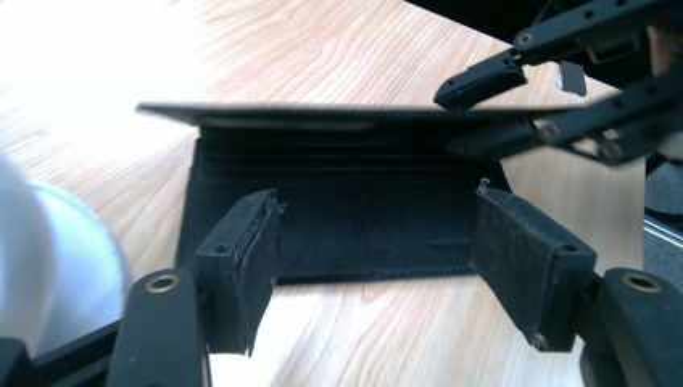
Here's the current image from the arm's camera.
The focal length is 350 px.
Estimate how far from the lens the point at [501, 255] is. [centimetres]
The distance between the lens and the point at [501, 255] is 8.7 centimetres.
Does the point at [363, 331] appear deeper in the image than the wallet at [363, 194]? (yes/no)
no
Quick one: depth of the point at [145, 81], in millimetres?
The point at [145, 81] appears at a camera distance of 241 millimetres.
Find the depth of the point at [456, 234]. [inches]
The point at [456, 234] lies at roughly 7.8 inches from the camera.
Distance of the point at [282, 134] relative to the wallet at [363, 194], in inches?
The actual distance between the wallet at [363, 194] and the point at [282, 134] is close to 2.4 inches.
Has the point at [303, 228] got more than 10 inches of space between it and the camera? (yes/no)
no
